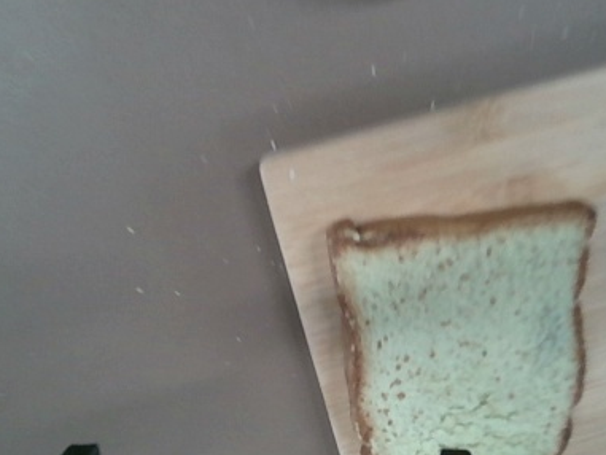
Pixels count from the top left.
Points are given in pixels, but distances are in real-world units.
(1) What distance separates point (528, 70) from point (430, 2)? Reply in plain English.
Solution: Roughly 0.054 metres.
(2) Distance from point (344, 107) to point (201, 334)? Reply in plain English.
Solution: Roughly 0.128 metres.
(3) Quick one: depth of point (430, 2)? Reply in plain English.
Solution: About 0.264 metres.
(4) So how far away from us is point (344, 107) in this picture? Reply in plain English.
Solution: Its depth is about 0.274 metres.
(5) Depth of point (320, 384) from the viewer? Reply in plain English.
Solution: It's roughly 0.297 metres from the lens.
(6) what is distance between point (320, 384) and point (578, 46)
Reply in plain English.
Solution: About 0.195 metres apart.
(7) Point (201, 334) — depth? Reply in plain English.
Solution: Around 0.299 metres.
